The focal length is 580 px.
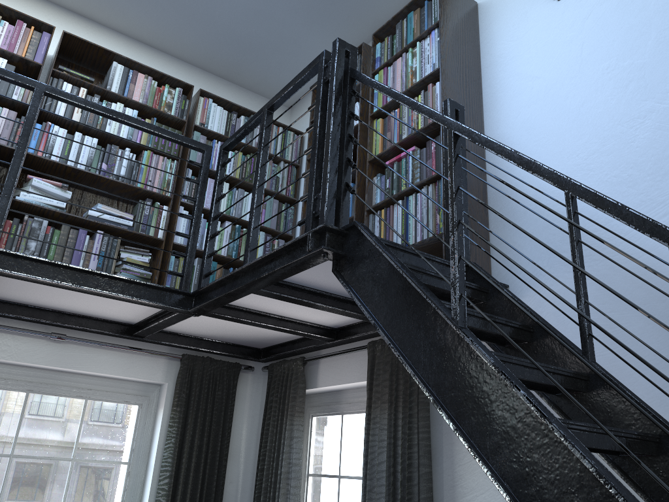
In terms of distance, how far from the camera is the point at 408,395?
259 cm

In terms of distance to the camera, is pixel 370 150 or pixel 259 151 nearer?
pixel 259 151

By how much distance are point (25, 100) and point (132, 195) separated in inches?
31.2

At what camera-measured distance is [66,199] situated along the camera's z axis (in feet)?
11.0

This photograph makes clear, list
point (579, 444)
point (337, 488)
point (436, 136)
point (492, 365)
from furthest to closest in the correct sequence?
point (337, 488)
point (436, 136)
point (492, 365)
point (579, 444)

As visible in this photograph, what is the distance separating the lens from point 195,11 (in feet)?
12.7

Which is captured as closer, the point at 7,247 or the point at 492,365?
the point at 492,365

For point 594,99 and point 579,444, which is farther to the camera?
point 594,99

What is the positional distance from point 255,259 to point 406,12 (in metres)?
1.77

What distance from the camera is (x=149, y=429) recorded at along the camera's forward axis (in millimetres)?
3559

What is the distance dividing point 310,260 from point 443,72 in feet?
4.22

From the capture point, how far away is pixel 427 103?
9.31 feet

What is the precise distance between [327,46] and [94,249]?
6.85 feet

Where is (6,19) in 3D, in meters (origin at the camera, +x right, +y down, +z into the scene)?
(-1.97, -1.25, 3.48)

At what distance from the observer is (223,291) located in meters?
2.58

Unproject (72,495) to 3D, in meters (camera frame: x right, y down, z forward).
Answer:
(-1.47, 1.49, 3.23)

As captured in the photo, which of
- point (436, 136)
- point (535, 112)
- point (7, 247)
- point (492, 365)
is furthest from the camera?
point (7, 247)

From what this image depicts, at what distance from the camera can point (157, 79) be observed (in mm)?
3928

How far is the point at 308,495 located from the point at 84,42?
3.09 meters

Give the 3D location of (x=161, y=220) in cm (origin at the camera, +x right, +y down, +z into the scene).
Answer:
(-107, -4, 359)

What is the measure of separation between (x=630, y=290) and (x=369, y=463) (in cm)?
139

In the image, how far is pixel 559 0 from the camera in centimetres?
266

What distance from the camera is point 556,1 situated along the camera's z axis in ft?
8.78
